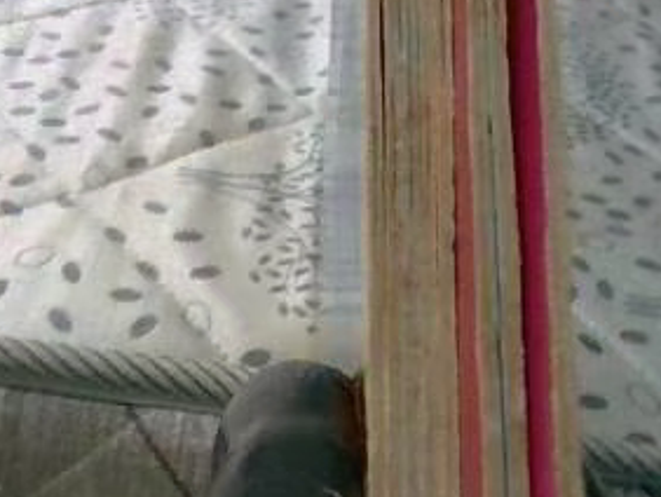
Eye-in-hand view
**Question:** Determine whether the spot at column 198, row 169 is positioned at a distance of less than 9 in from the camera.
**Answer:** No

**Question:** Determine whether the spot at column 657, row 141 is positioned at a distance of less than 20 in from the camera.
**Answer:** Yes

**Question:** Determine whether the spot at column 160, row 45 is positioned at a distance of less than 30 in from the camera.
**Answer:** Yes

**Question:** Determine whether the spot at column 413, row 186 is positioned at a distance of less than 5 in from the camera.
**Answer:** Yes

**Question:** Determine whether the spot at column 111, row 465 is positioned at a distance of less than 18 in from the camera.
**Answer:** Yes

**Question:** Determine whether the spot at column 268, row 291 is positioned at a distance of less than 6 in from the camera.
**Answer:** No

